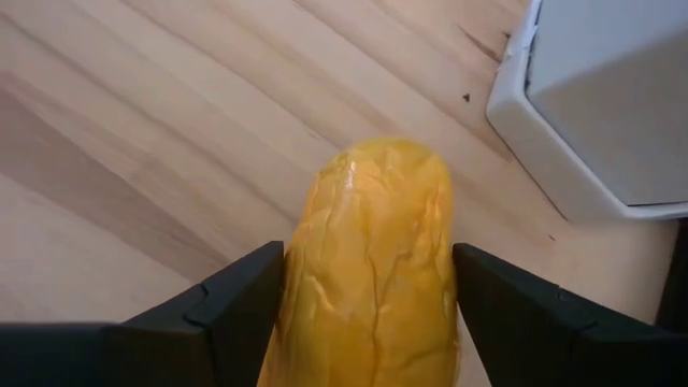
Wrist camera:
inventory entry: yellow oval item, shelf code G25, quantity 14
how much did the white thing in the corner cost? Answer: i can't tell its price from a photo.
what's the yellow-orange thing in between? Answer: the two black gripper fingers
Is point (522, 133) nearer the camera than the yellow fruit at (312, 268), or is it the reverse? Answer: yellow fruit at (312, 268)
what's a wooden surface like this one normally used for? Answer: putting things on or working on
Can you tell how far the yellow-orange oval fruit at (371, 247) is from the camera? (Unit: m) Leave out the unit. Answer: 0.095
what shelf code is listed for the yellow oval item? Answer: the shelf code listed is G25.
